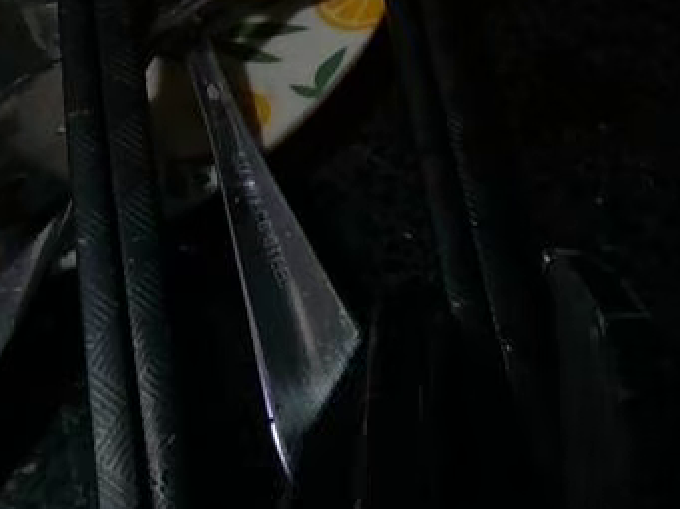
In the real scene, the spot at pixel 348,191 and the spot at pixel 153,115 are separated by three centimetres, point to point.
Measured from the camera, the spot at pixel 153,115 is thirteen centimetres away.
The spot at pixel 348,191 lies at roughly thirteen centimetres from the camera.
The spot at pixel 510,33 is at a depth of fifteen centimetres.
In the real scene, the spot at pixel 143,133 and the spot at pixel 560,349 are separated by seven centimetres, point to point.
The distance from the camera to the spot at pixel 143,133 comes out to twelve centimetres.
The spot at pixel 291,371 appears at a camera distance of twelve centimetres.
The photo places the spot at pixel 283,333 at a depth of twelve centimetres.
